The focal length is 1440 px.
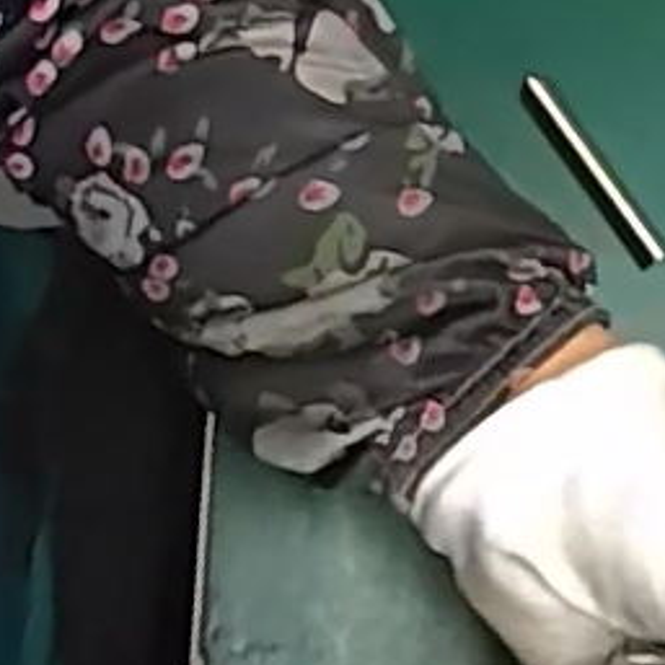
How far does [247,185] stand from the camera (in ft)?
1.016

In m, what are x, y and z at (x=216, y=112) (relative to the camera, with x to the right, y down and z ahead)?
(-0.025, -0.048, 0.312)

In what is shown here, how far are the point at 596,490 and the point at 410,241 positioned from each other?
0.219 ft

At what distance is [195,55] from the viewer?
1.027 ft

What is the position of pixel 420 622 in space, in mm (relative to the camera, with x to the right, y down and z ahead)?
(21, 67, 345)

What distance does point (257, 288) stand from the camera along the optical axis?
31.5 centimetres

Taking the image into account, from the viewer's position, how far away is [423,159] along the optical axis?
31.0cm

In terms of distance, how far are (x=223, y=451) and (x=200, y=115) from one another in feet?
0.273

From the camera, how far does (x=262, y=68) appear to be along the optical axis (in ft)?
1.031

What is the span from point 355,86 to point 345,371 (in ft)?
0.213

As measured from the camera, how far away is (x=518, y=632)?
0.969ft

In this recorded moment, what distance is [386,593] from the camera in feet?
1.136

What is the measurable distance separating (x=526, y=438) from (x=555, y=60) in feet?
0.513

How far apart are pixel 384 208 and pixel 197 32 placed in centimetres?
5.8

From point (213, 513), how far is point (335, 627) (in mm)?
39

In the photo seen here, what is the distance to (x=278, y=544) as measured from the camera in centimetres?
34.9

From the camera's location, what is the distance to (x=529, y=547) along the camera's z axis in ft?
0.917

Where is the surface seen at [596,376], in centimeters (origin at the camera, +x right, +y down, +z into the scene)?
(5.2, 0.9, 28.3)
